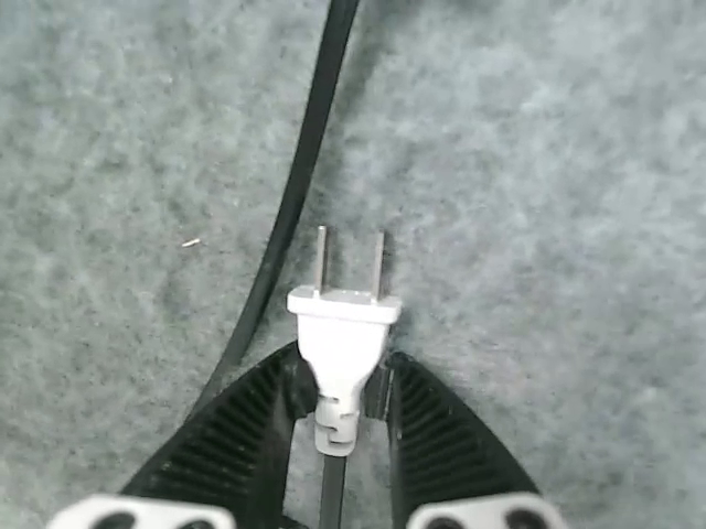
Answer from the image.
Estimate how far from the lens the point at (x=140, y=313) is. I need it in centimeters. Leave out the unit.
13.4
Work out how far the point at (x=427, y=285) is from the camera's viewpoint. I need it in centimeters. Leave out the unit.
11.2
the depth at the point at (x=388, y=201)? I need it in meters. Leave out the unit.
0.107
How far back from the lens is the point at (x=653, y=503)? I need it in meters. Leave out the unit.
0.119
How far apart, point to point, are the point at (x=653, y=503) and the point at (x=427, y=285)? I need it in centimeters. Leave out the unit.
7.6
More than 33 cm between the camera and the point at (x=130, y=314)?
no
